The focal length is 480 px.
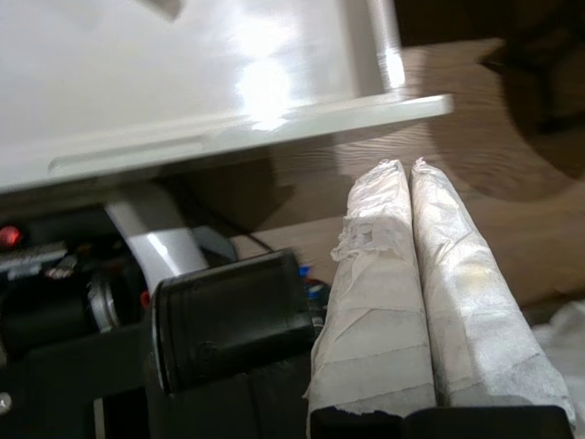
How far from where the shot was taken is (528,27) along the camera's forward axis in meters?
1.011

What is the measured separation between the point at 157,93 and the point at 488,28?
0.766 meters

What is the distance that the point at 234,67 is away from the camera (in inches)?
23.93

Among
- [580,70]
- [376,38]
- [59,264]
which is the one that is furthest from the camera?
[580,70]

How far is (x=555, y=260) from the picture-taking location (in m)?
1.091

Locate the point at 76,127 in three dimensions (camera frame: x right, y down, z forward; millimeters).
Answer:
(-249, -108, 605)

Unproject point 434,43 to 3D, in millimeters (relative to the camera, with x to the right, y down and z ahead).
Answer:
(309, -379, 990)

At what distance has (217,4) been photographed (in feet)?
1.967

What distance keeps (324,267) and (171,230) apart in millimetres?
370

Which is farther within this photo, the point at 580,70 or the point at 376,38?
the point at 580,70

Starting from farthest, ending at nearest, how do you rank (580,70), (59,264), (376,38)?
(580,70), (59,264), (376,38)

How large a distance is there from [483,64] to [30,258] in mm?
927

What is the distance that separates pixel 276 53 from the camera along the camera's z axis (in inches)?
23.96

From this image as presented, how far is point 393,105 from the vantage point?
428mm

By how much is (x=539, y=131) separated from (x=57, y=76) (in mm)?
969

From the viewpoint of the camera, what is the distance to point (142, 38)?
598 millimetres

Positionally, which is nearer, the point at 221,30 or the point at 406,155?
the point at 221,30

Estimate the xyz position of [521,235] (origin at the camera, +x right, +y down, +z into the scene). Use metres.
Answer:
(0.551, 0.041, 1.077)

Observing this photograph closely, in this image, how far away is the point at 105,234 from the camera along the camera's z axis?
2.450 ft

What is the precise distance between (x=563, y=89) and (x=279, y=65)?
2.633 ft

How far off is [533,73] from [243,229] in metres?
0.741

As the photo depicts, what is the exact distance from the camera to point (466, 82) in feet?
3.304

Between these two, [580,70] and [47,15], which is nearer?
[47,15]
